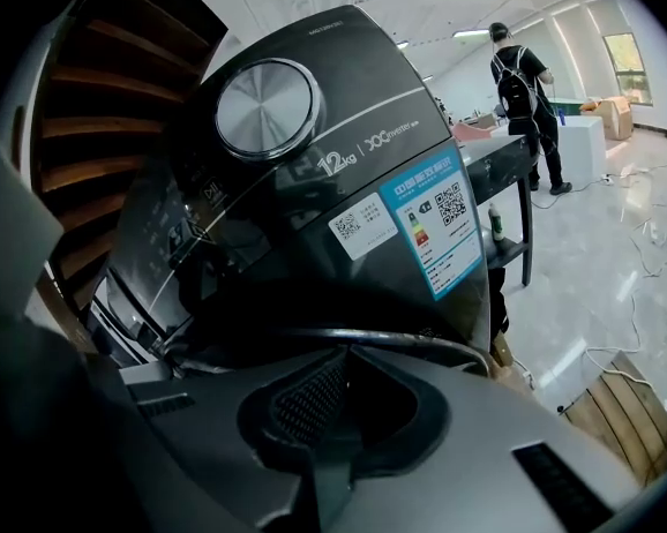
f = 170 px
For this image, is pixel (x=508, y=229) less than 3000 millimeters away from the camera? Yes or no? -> Yes.
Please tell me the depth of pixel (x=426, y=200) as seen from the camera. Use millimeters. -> 107
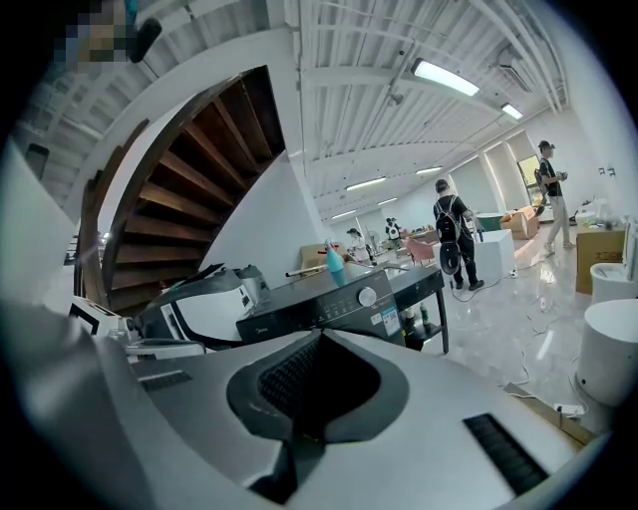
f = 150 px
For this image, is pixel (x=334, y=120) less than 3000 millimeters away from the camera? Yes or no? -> Yes.
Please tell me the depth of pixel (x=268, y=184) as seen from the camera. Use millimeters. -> 1862
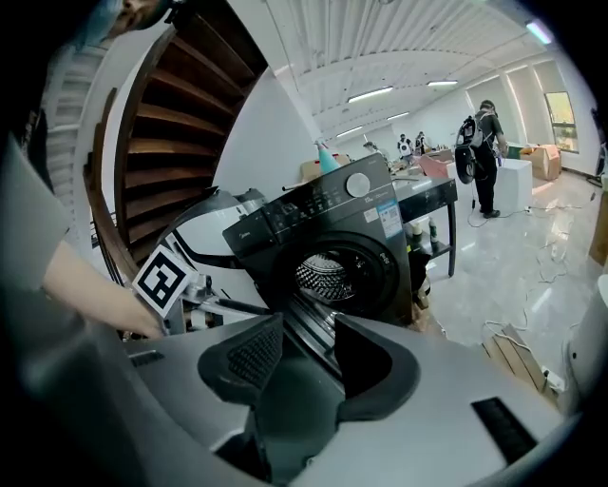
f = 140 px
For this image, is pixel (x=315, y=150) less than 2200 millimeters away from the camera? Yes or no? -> Yes.
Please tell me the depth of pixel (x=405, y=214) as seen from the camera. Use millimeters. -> 747
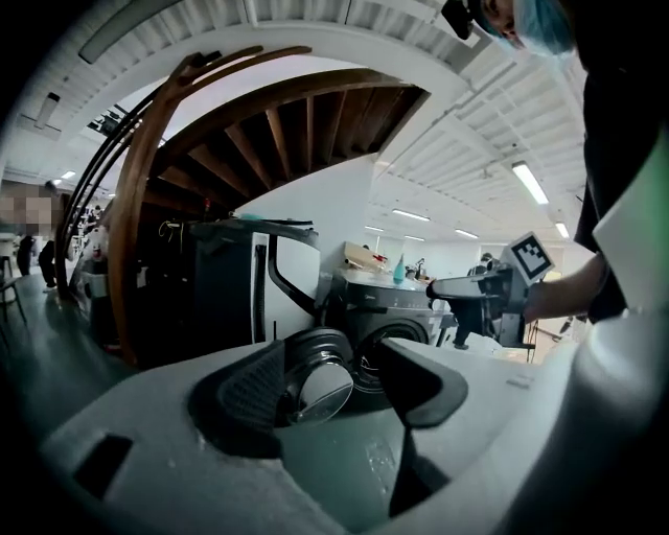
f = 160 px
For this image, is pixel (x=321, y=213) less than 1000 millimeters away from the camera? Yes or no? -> No.
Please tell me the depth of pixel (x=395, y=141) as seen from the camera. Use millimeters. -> 1538
